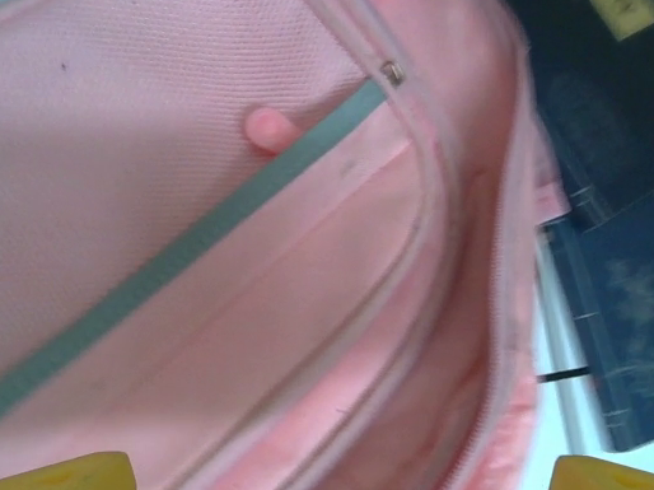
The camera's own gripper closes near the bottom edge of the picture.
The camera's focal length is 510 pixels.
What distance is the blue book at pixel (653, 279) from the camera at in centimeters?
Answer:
From the lens, the blue book at pixel (653, 279) is about 26.2cm away.
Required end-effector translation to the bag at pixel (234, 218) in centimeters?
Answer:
To touch the bag, the robot must shift its gripper 3.5cm left, 2.1cm up and 9.0cm forward.
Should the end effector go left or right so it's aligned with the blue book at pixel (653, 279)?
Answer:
The blue book at pixel (653, 279) is positioned to the gripper's right.
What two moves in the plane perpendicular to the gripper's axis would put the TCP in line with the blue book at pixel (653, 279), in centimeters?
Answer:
To center the blue book at pixel (653, 279) on the tool axis, the gripper moves 16.4cm right and 3.7cm down.
